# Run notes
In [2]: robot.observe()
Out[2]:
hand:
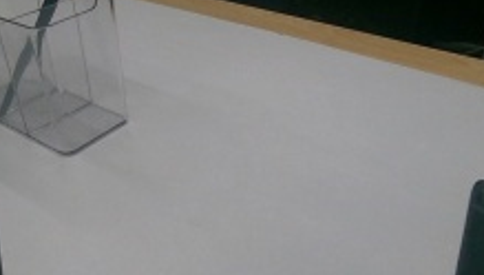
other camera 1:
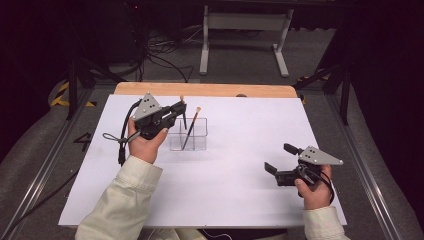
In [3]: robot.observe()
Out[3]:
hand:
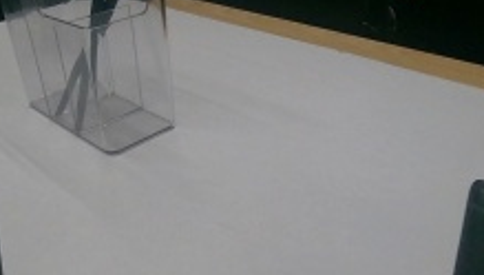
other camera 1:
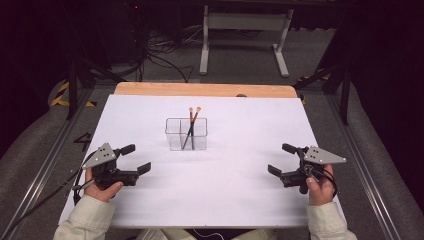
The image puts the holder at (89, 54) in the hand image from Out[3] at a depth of 27.9 cm.
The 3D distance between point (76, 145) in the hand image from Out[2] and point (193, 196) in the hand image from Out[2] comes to 9.1 cm.
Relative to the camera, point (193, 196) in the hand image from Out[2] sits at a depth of 27.4 cm.
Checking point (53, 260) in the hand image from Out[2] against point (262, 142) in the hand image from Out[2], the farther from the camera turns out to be point (262, 142) in the hand image from Out[2].
